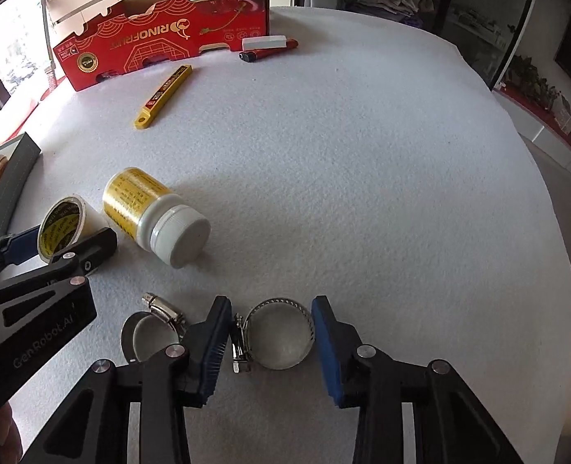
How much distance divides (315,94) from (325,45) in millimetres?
132

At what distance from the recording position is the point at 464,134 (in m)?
0.198

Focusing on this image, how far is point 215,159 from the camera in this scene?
0.166 m

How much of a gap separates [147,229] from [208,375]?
0.075 metres

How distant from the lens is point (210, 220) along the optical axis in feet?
0.476

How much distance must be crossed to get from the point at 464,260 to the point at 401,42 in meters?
0.367

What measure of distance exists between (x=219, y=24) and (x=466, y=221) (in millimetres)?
310

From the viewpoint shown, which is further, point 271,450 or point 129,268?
point 129,268

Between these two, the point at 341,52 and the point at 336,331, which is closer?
the point at 336,331

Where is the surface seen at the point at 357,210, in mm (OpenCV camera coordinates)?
(45, -13, 152)

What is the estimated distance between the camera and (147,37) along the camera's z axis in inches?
7.87

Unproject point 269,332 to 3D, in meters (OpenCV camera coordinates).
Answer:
(-0.007, 0.049, 0.117)

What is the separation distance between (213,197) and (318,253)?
0.237 feet

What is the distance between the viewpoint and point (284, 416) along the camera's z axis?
10.1cm

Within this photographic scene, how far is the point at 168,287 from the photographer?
12.7 centimetres

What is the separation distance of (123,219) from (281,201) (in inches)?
3.59

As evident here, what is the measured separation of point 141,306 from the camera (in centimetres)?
12.1

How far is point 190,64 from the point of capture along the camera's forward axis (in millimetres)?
235

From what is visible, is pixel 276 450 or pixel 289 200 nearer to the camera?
pixel 276 450

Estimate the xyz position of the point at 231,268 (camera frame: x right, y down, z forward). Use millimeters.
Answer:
(-29, 20, 134)

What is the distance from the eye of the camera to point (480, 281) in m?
0.134

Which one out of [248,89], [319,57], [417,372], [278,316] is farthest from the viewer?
[319,57]

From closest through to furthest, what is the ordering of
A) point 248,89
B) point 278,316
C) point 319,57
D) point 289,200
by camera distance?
1. point 278,316
2. point 289,200
3. point 248,89
4. point 319,57
